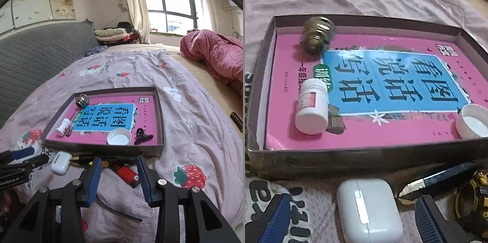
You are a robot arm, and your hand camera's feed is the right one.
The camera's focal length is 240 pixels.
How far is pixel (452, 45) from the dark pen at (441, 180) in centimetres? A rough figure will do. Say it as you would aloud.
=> twenty-seven centimetres
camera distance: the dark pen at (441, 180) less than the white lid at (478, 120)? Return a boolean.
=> true
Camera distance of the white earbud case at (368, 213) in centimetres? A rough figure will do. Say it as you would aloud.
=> sixteen centimetres
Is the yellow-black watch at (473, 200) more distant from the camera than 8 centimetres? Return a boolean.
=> true
